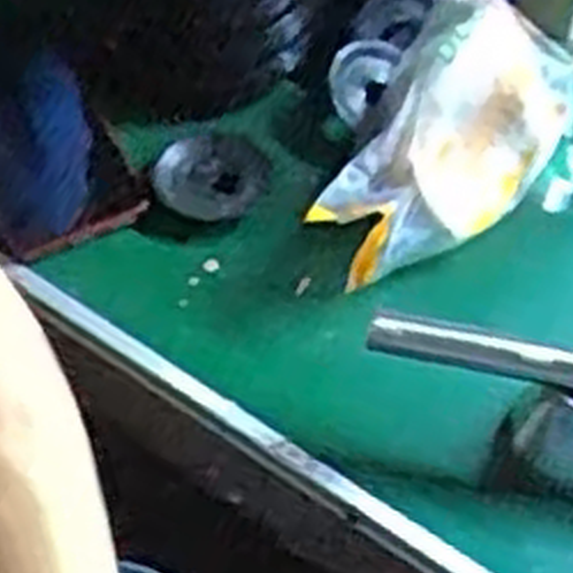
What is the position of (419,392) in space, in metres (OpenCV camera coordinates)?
(0.064, 0.051, 0.613)

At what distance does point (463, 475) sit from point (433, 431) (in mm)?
25

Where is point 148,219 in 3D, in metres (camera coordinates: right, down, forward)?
(-0.070, -0.034, 0.670)

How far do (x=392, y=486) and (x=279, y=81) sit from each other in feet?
0.825

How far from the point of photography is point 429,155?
62.8 centimetres

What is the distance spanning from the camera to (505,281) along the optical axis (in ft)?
2.155

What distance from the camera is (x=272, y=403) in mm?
627

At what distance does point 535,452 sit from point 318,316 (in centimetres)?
13.0

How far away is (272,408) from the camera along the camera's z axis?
2.057ft

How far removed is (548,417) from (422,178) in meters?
0.134

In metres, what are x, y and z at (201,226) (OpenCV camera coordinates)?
(-0.043, -0.030, 0.662)

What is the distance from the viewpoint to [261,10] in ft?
2.301

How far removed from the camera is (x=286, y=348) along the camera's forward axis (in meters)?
0.635

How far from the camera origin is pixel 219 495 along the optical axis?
70.8 centimetres

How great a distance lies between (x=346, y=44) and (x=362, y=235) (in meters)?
0.133

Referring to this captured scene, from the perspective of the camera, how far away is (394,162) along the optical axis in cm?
62.5

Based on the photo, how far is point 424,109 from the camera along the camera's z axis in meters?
0.663

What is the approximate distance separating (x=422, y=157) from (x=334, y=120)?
88 millimetres
